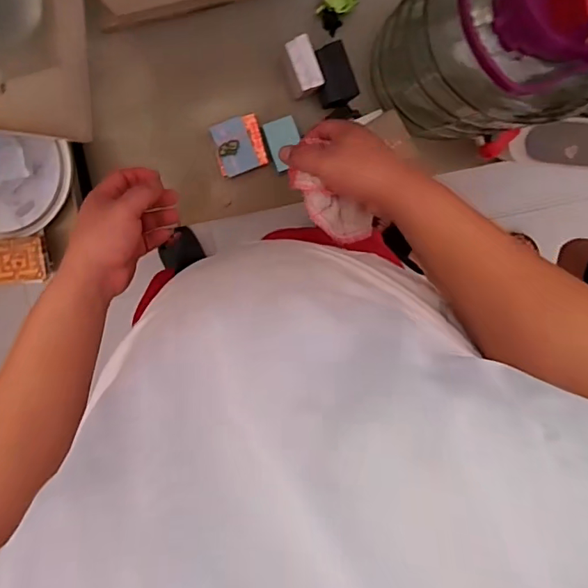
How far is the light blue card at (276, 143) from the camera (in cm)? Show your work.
Endpoints: (270, 121), (286, 171)
Actual size: about 7.9 cm
Size in the image = sqrt((286 - 270)^2 + (171 - 121)^2) = 52 px
Focal length: about 490 px
Distance = focal length * actual size / size in the image = 490 * 7.9 / 52 = 74.4 cm
